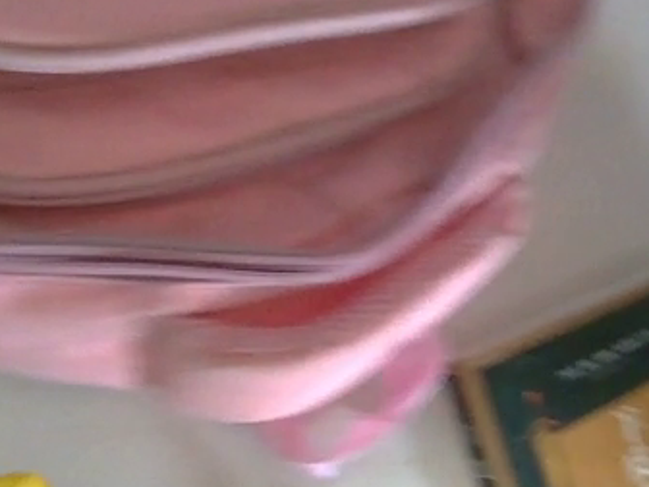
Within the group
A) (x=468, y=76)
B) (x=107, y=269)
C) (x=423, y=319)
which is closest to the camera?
(x=107, y=269)

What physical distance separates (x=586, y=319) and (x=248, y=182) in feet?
0.555

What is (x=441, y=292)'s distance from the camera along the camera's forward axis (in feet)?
0.759

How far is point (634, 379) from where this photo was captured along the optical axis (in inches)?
12.73

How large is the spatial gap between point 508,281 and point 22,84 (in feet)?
0.680

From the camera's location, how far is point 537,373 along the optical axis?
30.1 centimetres

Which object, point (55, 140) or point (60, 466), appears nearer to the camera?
point (55, 140)

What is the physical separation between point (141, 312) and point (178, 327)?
10 mm

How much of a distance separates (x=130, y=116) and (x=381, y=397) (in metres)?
0.125

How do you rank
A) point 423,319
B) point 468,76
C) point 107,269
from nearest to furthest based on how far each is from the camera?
point 107,269 → point 423,319 → point 468,76

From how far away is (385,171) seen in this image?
0.245m

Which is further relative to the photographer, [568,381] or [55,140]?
[568,381]

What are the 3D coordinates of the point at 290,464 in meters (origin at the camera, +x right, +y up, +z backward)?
(-0.011, -0.076, -0.266)

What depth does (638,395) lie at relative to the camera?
1.060 feet

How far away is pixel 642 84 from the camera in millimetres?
382

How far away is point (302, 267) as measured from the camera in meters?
0.201

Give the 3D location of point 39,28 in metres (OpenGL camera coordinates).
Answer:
(-0.069, 0.053, -0.190)

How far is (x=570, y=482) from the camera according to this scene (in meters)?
0.300

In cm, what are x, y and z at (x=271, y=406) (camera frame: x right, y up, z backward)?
(-1.4, -4.5, -21.3)

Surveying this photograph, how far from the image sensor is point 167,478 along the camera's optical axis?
0.247m

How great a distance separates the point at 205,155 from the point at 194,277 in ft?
0.123

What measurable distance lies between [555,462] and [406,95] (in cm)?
15.8
